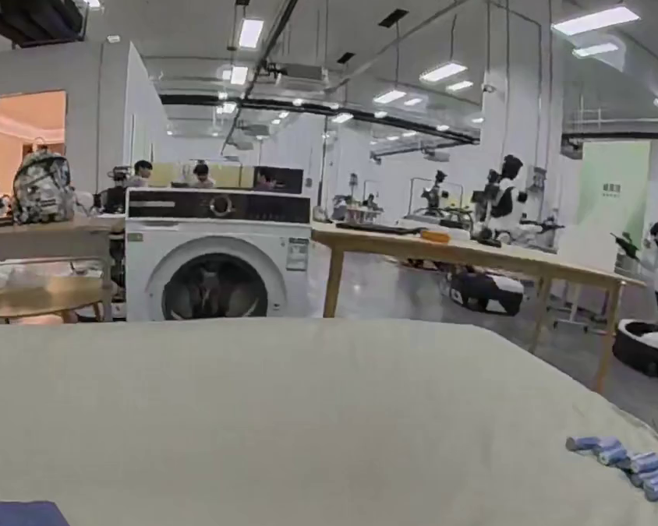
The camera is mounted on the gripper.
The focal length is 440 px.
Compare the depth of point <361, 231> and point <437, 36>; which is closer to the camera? point <361, 231>
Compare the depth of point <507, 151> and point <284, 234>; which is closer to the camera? point <284, 234>
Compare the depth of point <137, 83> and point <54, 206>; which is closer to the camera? point <54, 206>
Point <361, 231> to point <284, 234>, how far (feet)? 1.0 feet
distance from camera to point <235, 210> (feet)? 4.4 feet
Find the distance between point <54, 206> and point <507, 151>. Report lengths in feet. 20.6 feet
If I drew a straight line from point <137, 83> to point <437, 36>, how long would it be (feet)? 17.3 feet
